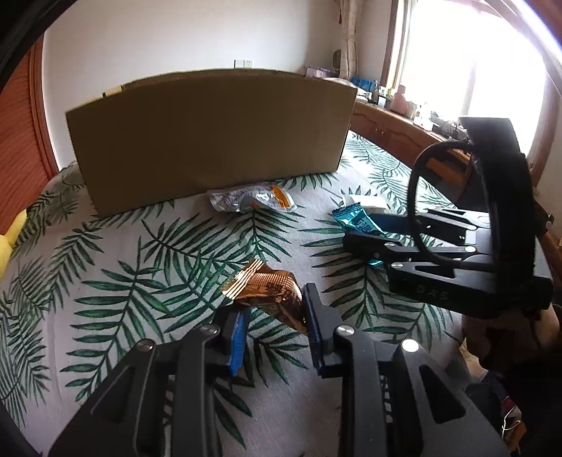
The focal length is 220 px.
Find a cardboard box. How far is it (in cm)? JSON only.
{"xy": [174, 135], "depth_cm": 16.0}
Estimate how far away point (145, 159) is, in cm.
16.1
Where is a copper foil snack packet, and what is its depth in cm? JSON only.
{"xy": [272, 291], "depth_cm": 10.1}
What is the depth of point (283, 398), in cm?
9.5
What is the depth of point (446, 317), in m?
0.137
